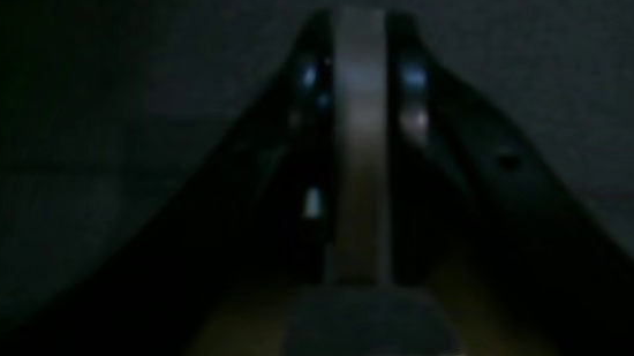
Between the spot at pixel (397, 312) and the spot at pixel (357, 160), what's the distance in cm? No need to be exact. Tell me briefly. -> Best guess: 14 centimeters.
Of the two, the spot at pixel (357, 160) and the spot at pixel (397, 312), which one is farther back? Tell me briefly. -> The spot at pixel (397, 312) is the farther one.
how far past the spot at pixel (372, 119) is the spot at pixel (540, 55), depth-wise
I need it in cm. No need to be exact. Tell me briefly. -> Close to 12 centimeters.
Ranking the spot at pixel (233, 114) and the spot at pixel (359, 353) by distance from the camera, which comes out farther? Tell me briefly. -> The spot at pixel (359, 353), I'd say.
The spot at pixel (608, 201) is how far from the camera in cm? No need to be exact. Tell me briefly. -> About 23 centimeters.
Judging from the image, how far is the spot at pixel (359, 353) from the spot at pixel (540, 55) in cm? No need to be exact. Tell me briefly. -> Roughly 12 centimeters.
